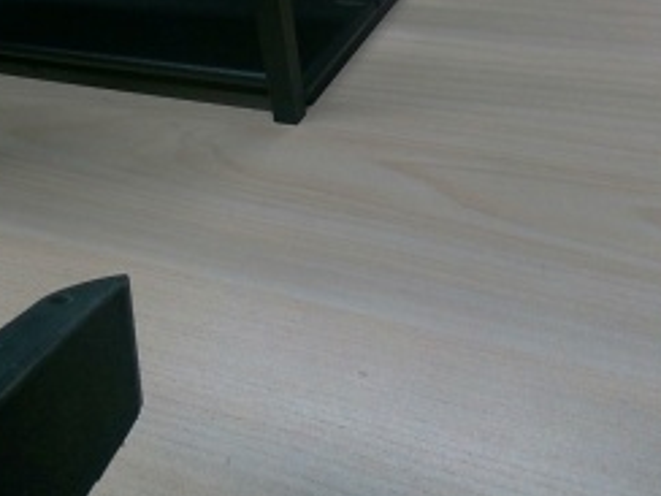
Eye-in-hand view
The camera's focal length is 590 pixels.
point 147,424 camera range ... 0.21 m
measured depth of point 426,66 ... 0.38 m
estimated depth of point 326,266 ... 0.26 m
